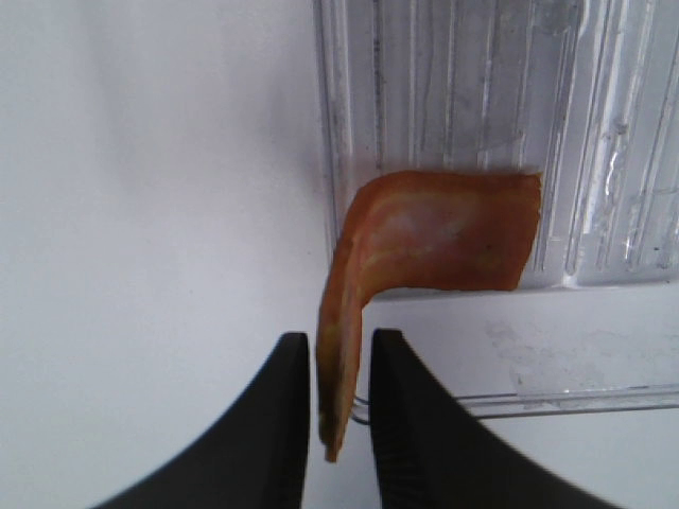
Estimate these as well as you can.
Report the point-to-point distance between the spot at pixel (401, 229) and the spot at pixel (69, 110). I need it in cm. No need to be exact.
11
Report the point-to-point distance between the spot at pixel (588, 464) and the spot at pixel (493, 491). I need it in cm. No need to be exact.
21
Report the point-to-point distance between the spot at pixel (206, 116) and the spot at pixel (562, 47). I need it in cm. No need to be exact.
11
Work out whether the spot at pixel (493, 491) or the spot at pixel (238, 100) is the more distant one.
spot at pixel (238, 100)
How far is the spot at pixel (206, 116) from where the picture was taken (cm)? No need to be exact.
16
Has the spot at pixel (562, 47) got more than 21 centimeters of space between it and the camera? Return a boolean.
false
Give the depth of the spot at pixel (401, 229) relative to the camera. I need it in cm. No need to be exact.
17
